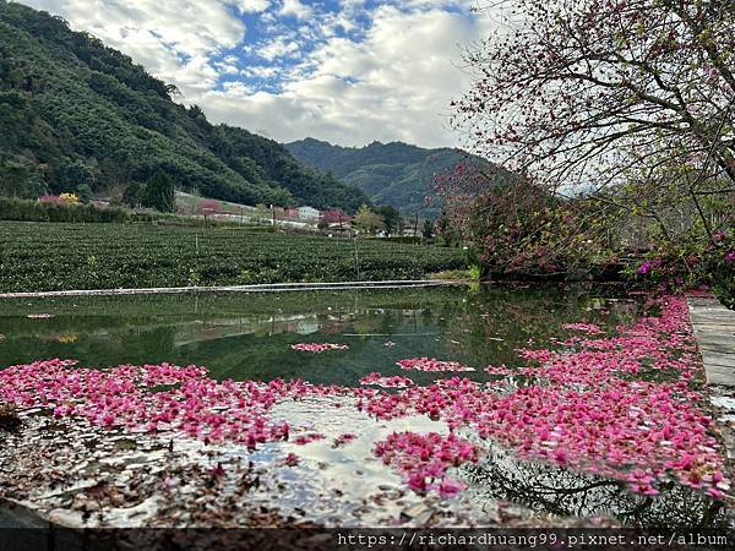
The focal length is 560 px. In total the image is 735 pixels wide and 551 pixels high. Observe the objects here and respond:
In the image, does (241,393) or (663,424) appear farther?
(241,393)

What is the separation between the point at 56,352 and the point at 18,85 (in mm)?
74775

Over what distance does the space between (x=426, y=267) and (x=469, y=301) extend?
10.1 m

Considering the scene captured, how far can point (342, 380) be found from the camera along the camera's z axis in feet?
18.3

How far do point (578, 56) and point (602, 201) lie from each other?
1.16 meters

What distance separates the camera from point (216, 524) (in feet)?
8.22

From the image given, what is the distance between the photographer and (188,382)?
5215 mm

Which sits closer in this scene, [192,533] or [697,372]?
[192,533]

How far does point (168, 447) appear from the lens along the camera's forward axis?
138 inches

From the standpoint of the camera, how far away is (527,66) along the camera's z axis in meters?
4.37

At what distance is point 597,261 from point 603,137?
4.62 ft

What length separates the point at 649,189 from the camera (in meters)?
4.36

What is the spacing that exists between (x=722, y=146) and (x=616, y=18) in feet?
3.85

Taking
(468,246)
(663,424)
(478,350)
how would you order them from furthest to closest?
(468,246) > (478,350) > (663,424)

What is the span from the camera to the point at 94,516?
2.57 meters

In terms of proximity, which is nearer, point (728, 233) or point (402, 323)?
point (728, 233)

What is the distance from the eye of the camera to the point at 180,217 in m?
39.1

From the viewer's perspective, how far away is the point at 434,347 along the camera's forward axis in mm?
7602

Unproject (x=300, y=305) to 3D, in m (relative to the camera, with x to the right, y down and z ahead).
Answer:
(-1.57, 0.71, 13.11)

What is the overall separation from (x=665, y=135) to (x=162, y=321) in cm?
849

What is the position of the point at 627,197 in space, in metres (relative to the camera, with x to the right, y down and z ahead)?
(2.17, -0.65, 4.63)

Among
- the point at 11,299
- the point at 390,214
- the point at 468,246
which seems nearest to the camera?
the point at 11,299

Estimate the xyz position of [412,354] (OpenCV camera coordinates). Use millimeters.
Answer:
(564, 996, 7020)
